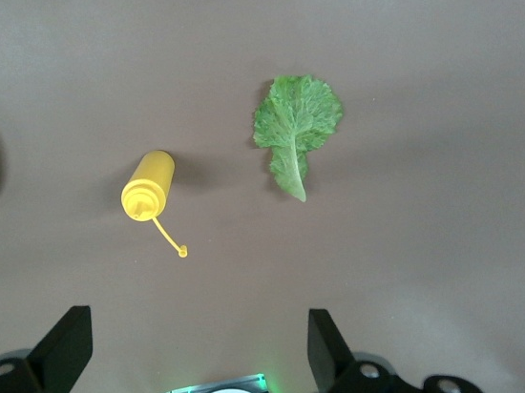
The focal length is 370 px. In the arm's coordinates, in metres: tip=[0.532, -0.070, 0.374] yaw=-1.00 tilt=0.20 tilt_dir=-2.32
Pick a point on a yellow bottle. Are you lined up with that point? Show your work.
Yellow bottle: at (145, 191)
Spot straight below the gripper: (203, 144)
Error right in the picture ≈ -0.062 m
Error up in the picture ≈ -0.019 m
Picture right, in the arm's axes = (cos(yaw), sin(yaw)) = (cos(-1.00), sin(-1.00)) = (0.540, -0.841)
Picture up, in the arm's axes = (-sin(yaw), cos(yaw)) = (0.841, 0.540)
Move = error right · picture right + error up · picture up = -0.062 · (0.540, -0.841) + (-0.019) · (0.841, 0.540) = (-0.049, 0.042) m
Target = tip + move = (0.532, -0.070) + (-0.049, 0.042) = (0.483, -0.028) m
Length of the move = √((-0.049)² + 0.042²) = 0.065 m
Lined up (within 0.02 m)? 0.065 ≥ 0.02, so no
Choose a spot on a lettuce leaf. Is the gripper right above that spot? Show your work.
Lettuce leaf: at (300, 112)
Spot straight below the gripper: (203, 144)
Error right in the picture ≈ 0.130 m
Error up in the picture ≈ 0.045 m
Picture right, in the arm's axes = (cos(yaw), sin(yaw)) = (cos(-1.00), sin(-1.00)) = (0.540, -0.841)
Picture up, in the arm's axes = (-sin(yaw), cos(yaw)) = (0.841, 0.540)
Move = error right · picture right + error up · picture up = 0.130 · (0.540, -0.841) + 0.045 · (0.841, 0.540) = (0.108, -0.085) m
Target = tip + move = (0.532, -0.070) + (0.108, -0.085) = (0.640, -0.155) m
Length of the move = √(0.108² + (-0.085)²) = 0.137 m
Lined up (within 0.02 m)? 0.137 ≥ 0.02, so no
